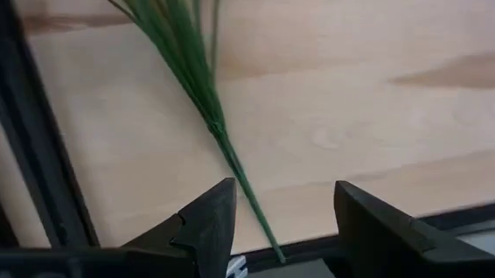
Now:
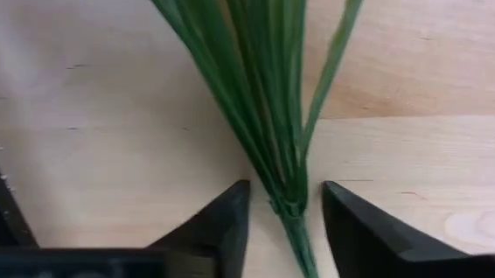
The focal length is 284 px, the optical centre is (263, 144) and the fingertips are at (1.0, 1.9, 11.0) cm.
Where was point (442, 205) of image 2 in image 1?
[304, 124]
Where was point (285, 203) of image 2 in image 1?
[212, 122]
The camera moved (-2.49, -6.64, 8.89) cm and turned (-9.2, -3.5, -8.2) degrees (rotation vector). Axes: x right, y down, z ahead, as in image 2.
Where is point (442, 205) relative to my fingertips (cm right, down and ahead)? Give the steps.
Match in image 1: (304, 124)
Lens distortion: small
With the camera's turn undone = (304, 124) rotated by (9.2, 3.5, 8.2) degrees = (329, 85)
Parallax in y = 85 - 205 = -120 px
Pixels from centre = 85 - 144 = -59 px
Depth = (focal length * move down - pixels from centre * move ahead) / parallax = (284 * (-6.64) - (-59) * 8.89) / (-120) = (-1885.76 - (-524.51)) / (-120) = -1361.25 / (-120) = 11.3 cm
Right of the camera = (x - centre x) * depth / focal length = (442 - 263) * 11.3 / 284 = 7.1 cm
Down from the camera = (y - centre y) * depth / focal length = (205 - 144) * 11.3 / 284 = 2.4 cm
Offset = (right, down, depth) - fingertips = (7.1, 2.4, 11.3) - (1.0, 1.9, 11.0) = (6.1, 0.5, 0.3) cm
Between the fingers? no
